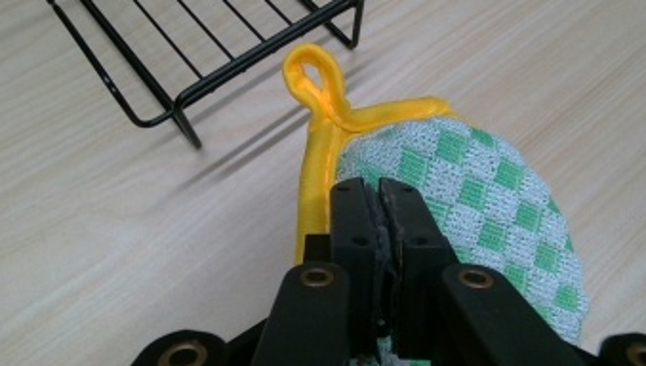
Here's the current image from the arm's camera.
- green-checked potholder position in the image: (465, 187)
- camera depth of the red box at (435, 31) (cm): not in the image
